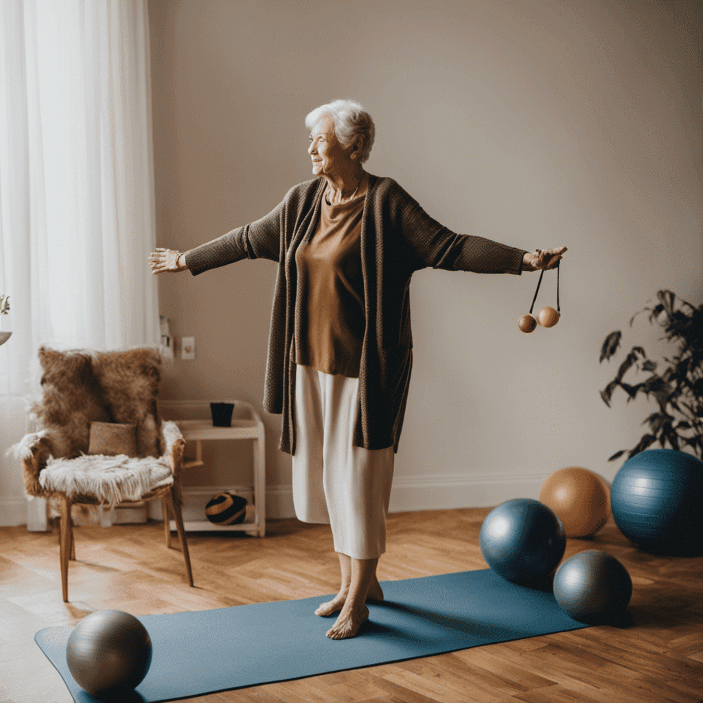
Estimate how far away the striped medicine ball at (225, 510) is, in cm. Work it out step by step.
Opposite edges: (205, 509), (245, 509)
True span ≈ 17.9 cm
Span in the image = 245 − 205 = 40 px
Focal length ≈ 800 px
Distance from the camera = focal length × true span / span in the image = 800 × 17.9 / 40 = 358.0 cm
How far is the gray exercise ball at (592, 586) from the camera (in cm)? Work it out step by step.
Opposite edges: (553, 586), (632, 586)
True span ≈ 24.3 cm
Span in the image = 632 − 553 = 79 px
Distance from the camera = focal length × true span / span in the image = 800 × 24.3 / 79 = 246.1 cm
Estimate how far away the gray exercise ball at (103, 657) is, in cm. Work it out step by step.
Opposite edges: (65, 654), (152, 654)
True span ≈ 20.8 cm
Span in the image = 152 − 65 = 87 px
Distance from the camera = focal length × true span / span in the image = 800 × 20.8 / 87 = 191.3 cm
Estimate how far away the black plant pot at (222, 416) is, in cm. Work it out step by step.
Opposite edges: (209, 404), (234, 405)
True span ≈ 11.4 cm
Span in the image = √((234 − 209)² + (405 − 404)²) = 25 px
Distance from the camera = focal length × true span / span in the image = 800 × 11.4 / 25 = 364.8 cm
